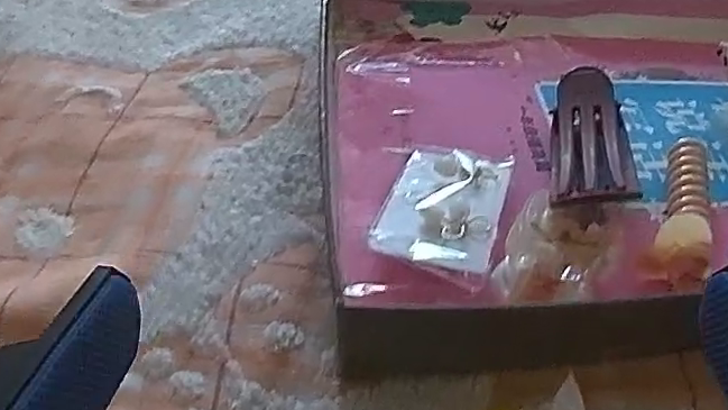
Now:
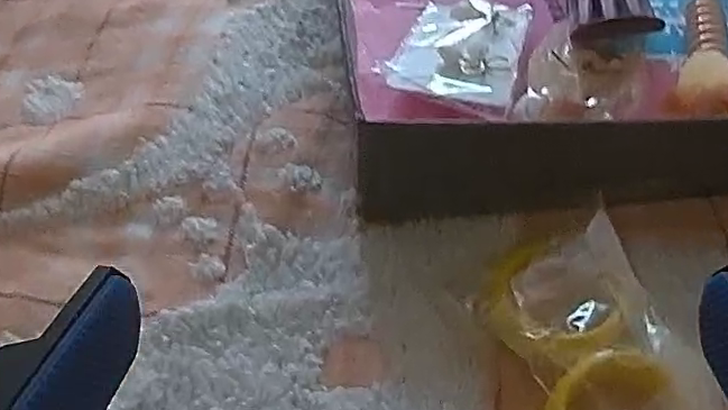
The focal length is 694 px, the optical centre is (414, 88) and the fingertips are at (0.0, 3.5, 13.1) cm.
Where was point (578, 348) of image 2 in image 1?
out of view
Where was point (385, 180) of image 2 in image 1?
[364, 344]
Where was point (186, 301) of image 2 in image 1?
out of view
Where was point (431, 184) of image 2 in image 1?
[408, 355]
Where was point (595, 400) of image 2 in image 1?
out of view
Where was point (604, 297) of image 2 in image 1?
out of view
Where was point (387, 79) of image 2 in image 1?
[369, 242]
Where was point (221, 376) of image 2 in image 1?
out of view
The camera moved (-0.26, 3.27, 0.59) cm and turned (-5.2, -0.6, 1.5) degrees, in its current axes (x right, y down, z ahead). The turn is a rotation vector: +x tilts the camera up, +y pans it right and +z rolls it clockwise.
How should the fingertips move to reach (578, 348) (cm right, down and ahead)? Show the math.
In image 1: out of view, so can't triangulate
Depth ≈ 15.3 cm
Right of the camera ≈ 3.9 cm
Down from the camera ≈ 6.2 cm
Offset = (right, down, depth) - fingertips = (3.9, 6.2, 15.3) - (0.0, 3.5, 13.1) = (3.9, 2.7, 2.2) cm
Between the fingers? no
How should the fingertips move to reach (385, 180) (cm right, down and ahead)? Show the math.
In image 1: (364, 344)
Lens distortion: too large to triangulate
Depth ≈ 18.8 cm
Right of the camera = (x - centre x) * depth / focal length = (385 - 414) * 18.8 / 694 = -0.8 cm
Down from the camera = (y - centre y) * depth / focal length = (180 - 88) * 18.8 / 694 = 2.5 cm
Offset = (right, down, depth) - fingertips = (-0.8, 2.5, 18.8) - (0.0, 3.5, 13.1) = (-0.8, -1.0, 5.7) cm
Between the fingers? no
